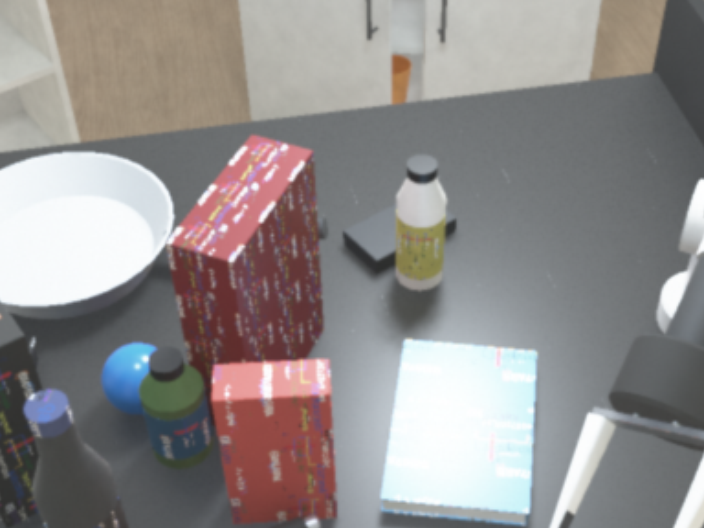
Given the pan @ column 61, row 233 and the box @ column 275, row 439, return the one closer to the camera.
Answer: the box
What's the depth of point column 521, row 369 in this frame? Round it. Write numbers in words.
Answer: one hundred ten centimetres
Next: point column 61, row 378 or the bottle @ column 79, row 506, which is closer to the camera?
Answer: the bottle @ column 79, row 506
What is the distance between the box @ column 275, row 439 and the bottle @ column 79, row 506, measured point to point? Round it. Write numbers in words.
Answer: sixteen centimetres
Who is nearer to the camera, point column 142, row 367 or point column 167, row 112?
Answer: point column 142, row 367
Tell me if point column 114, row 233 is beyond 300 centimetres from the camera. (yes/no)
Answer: no
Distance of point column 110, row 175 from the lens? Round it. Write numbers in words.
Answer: one hundred thirty-one centimetres
